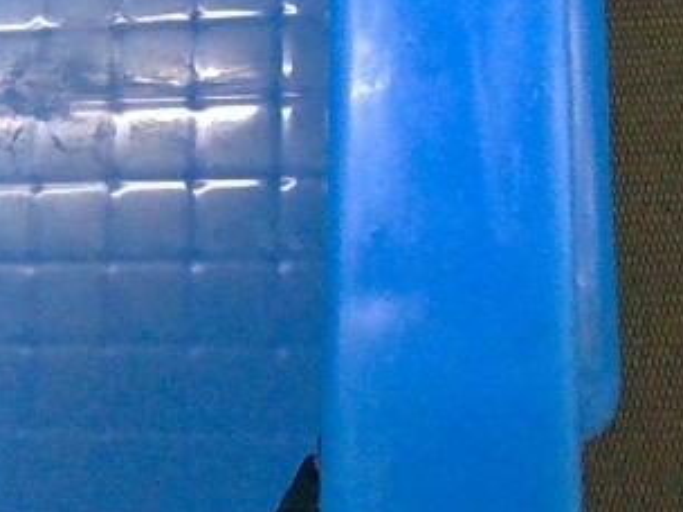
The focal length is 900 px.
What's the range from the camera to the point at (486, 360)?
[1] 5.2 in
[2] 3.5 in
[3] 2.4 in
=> 3
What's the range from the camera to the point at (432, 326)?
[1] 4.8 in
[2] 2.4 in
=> 2
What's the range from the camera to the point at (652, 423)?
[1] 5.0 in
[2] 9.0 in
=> 2
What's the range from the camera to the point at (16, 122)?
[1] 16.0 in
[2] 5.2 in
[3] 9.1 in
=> 3
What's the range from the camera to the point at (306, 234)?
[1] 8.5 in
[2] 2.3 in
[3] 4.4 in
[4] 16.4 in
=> 1
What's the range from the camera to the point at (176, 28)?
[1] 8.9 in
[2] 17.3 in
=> 1
